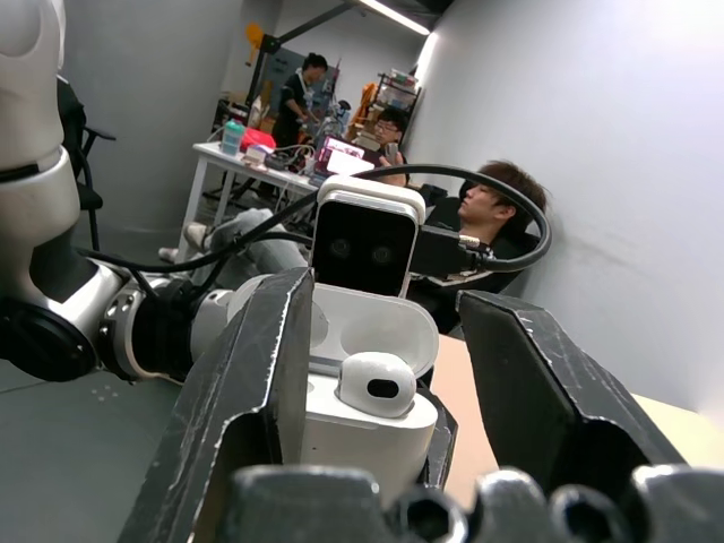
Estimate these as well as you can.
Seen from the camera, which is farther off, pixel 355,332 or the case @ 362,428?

The farther one is pixel 355,332.

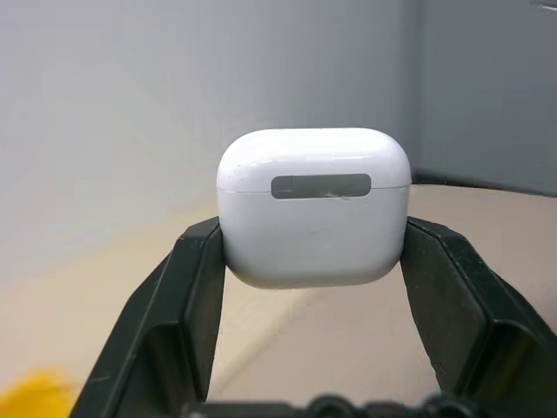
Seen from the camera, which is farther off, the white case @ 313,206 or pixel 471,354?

The farther one is the white case @ 313,206.

